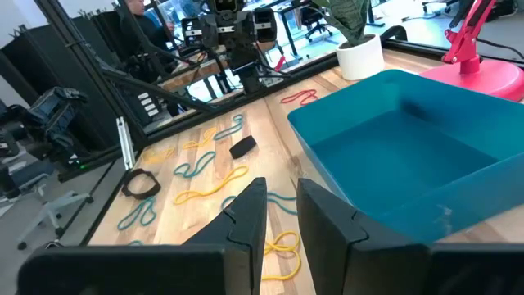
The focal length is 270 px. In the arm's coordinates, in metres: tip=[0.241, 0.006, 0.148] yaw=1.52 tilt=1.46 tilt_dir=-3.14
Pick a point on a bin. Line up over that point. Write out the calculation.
Bin: at (409, 156)
Where the gripper would land: below the picture
Offset right in the picture ≈ 0.122 m
Offset up in the picture ≈ 0.203 m
Picture right, in the arm's axes = (cos(yaw), sin(yaw)) = (cos(1.52), sin(1.52)) = (0.051, 0.999)
Picture up, in the arm's axes = (-sin(yaw), cos(yaw)) = (-0.999, 0.051)
Move = offset right · picture right + offset up · picture up = 0.122 · (0.051, 0.999) + 0.203 · (-0.999, 0.051) = (-0.197, 0.132) m
Target = tip + move = (0.241, 0.006) + (-0.197, 0.132) = (0.044, 0.138) m
Length of the move = √((-0.197)² + 0.132²) = 0.237 m
Lined up to begin with (within 0.02 m)? 0.237 ≥ 0.02, so no
